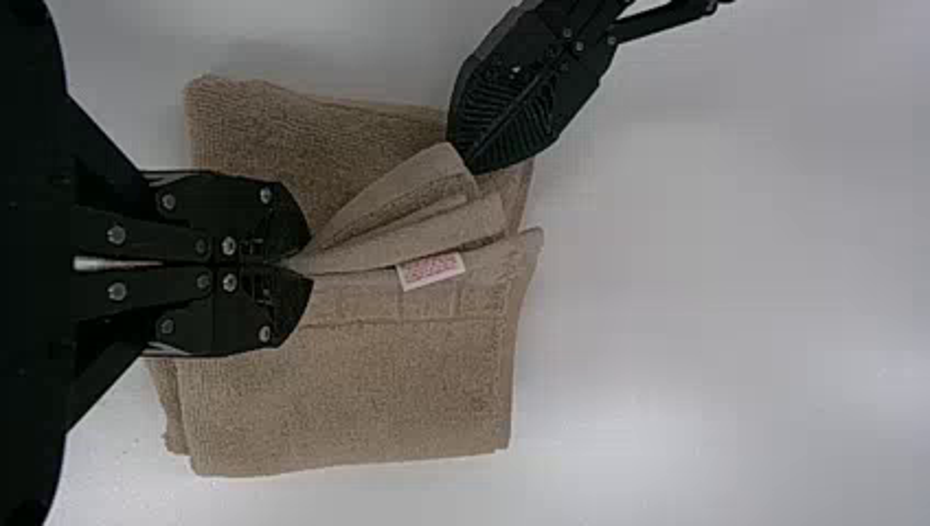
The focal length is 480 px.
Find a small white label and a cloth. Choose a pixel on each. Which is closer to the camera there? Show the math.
Small white label: at (422, 272), depth ≈ 23.7 cm
Cloth: at (382, 389), depth ≈ 27.2 cm
Comparison: 23.7 < 27.2
Closer: small white label
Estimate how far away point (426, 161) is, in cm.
21.4
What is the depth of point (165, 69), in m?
0.236
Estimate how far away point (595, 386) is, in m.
0.345
